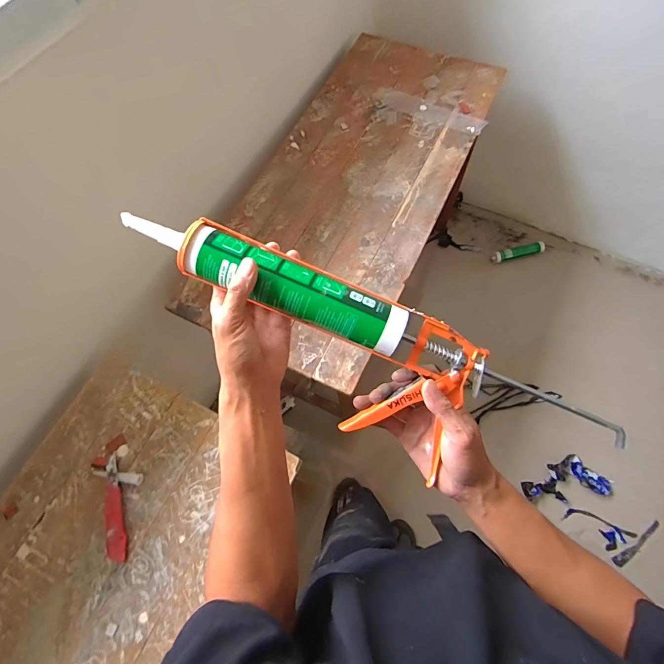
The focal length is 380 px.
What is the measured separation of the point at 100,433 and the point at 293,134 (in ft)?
2.835

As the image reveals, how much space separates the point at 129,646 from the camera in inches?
24.33

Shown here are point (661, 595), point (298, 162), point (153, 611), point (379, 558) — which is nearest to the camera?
point (379, 558)

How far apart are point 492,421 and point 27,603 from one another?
1290mm

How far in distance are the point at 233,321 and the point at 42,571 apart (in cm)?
67.2

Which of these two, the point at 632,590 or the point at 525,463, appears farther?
the point at 525,463

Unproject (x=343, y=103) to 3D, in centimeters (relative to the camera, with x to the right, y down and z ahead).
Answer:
(3.2, -63.3, 105.7)

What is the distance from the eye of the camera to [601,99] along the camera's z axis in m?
1.588

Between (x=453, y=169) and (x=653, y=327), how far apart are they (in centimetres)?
109.6

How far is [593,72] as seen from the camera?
1.556 meters

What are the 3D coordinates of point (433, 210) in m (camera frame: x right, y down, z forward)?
(0.241, -0.290, 0.912)

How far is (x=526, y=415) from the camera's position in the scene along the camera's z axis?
52.90 inches

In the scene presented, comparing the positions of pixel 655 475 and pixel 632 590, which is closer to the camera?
pixel 632 590

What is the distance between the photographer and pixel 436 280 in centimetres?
168.9

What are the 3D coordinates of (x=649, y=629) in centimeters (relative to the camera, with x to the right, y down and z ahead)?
(28.3, 26.5, 34.0)

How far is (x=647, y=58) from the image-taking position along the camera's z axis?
1348mm

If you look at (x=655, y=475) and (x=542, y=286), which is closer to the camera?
(x=655, y=475)

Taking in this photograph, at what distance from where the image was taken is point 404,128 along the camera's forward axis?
1.021 metres

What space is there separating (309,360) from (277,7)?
0.843 meters

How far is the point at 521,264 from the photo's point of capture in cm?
154.7

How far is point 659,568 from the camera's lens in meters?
1.173

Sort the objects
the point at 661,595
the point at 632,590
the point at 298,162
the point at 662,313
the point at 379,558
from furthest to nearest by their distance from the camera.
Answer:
1. the point at 662,313
2. the point at 661,595
3. the point at 298,162
4. the point at 379,558
5. the point at 632,590

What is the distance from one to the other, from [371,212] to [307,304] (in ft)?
2.102
